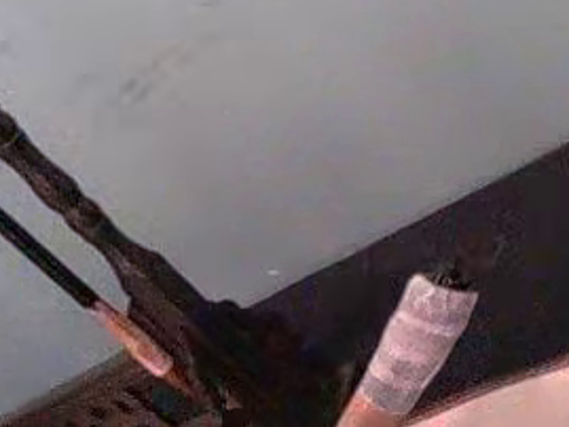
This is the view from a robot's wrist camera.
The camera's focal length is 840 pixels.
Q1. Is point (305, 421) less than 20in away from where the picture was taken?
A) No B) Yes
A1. B

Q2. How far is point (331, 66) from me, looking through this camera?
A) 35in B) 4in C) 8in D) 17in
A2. D

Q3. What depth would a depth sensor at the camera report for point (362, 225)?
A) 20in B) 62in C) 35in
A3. A

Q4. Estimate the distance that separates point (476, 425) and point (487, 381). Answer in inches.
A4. 1in.

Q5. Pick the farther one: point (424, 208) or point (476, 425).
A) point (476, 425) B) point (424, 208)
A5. B

